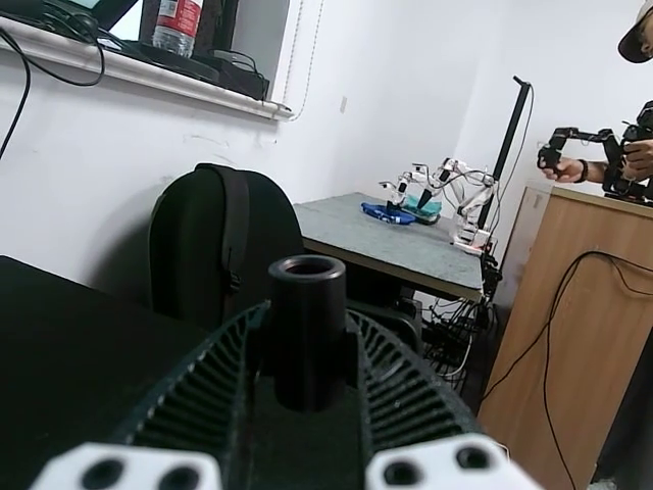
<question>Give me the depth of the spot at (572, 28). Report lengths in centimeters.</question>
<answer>That's 193.9 centimeters.</answer>
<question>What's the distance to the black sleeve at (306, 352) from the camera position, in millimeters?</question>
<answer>117 millimeters from the camera.</answer>
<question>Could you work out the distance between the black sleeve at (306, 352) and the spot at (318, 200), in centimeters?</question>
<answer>Close to 144.1 centimeters.</answer>
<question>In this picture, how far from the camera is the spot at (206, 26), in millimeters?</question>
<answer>I'd estimate 905 millimeters.</answer>
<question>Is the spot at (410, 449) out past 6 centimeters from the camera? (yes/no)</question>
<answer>yes</answer>
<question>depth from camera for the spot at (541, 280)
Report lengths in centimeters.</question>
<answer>Roughly 119.3 centimeters.</answer>
